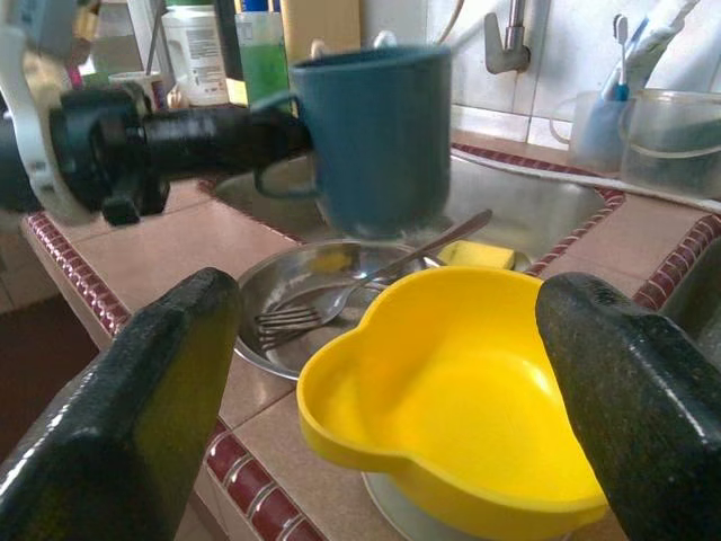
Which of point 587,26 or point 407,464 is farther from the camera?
point 587,26

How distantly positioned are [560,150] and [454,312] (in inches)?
19.03

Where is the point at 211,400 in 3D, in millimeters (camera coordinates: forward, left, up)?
(82, 27, -25)

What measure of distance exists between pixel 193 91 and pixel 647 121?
804mm

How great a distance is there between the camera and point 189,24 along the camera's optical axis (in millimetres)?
854

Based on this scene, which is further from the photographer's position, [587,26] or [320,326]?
[587,26]

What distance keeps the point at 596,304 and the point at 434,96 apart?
147mm

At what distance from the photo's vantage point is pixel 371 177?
211 mm

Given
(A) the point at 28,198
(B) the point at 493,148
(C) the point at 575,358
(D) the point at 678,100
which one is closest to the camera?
(C) the point at 575,358

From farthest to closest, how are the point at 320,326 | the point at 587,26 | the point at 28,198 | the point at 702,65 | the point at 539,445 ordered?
the point at 587,26 → the point at 702,65 → the point at 320,326 → the point at 28,198 → the point at 539,445

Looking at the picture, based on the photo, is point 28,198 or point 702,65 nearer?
point 28,198

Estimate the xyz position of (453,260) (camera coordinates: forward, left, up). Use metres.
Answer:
(0.623, -0.128, 0.005)

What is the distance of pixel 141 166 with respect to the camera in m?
0.204

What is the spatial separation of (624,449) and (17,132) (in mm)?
231

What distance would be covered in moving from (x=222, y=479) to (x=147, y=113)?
0.173 meters

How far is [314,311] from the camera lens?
0.308 meters

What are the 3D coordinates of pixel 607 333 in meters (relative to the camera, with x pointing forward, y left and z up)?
(0.072, -0.040, -0.011)

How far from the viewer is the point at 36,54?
190mm

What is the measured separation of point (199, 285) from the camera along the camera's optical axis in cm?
8.7

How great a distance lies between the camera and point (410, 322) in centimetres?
20.5

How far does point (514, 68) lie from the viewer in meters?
0.590

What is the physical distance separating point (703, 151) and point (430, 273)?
14.04 inches

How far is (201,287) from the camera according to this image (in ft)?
0.280
